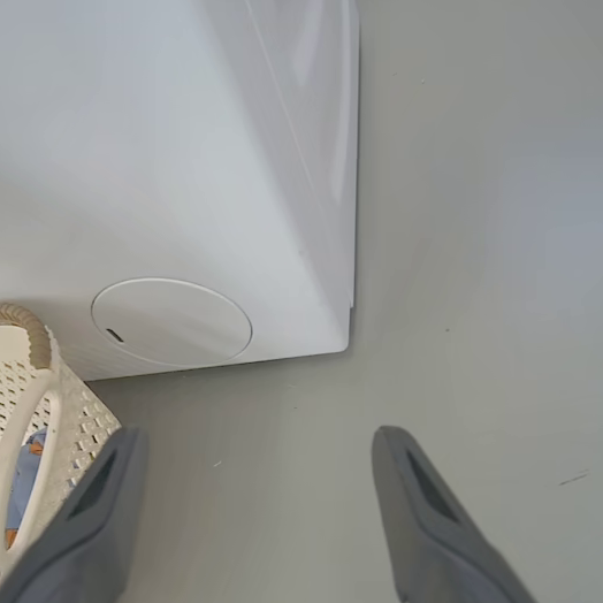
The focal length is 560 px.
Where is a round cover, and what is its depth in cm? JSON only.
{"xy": [169, 321], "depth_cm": 37.0}
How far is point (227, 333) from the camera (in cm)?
37.7
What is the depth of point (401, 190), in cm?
46.0
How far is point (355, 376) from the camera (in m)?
0.393
